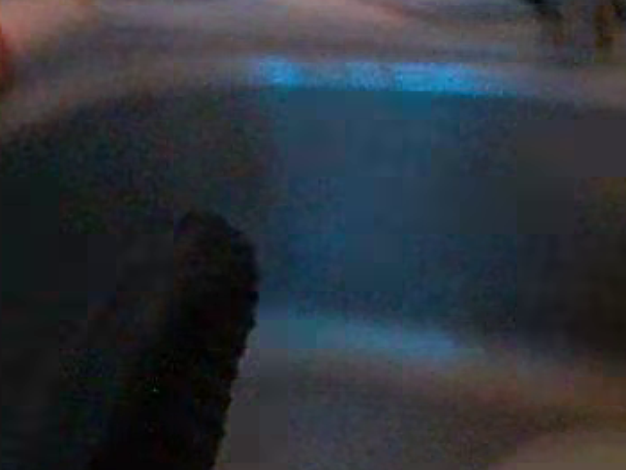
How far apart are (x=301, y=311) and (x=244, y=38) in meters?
0.145

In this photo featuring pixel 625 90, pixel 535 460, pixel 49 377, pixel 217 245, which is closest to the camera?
pixel 49 377

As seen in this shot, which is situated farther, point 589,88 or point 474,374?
point 474,374

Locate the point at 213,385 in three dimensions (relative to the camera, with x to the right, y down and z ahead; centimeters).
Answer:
(-1.1, 1.7, 8.3)

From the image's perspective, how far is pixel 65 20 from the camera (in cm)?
37.2

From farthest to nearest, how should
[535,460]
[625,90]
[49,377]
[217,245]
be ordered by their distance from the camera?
1. [535,460]
2. [625,90]
3. [217,245]
4. [49,377]

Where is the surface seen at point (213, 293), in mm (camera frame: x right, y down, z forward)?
(-11, 7, 86)

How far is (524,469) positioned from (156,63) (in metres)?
0.257

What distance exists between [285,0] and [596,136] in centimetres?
17.9

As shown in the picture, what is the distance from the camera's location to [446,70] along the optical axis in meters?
0.310

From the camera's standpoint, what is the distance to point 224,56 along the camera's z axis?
1.106 ft

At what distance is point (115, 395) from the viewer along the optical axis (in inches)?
2.62

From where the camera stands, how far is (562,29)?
321 millimetres

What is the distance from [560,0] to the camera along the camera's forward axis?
11.88 inches

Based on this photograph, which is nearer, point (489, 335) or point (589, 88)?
point (589, 88)

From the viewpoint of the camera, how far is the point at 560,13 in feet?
1.036

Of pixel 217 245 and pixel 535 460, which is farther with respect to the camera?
pixel 535 460

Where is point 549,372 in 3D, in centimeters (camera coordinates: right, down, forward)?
(12.0, 7.0, 35.7)

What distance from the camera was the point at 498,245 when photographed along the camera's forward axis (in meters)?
0.341

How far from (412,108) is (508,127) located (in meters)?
0.044

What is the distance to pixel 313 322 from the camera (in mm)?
390

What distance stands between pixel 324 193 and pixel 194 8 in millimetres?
121

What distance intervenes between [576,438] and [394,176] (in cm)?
15.7
